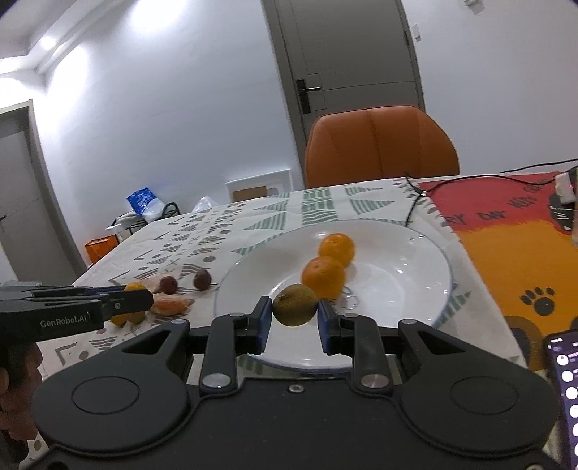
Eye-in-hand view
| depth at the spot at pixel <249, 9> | 1.290 m |
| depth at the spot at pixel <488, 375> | 0.048 m |
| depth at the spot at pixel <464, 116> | 1.023 m |
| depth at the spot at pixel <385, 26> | 1.265 m |
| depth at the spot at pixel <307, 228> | 0.323 m |
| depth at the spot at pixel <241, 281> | 0.264 m |
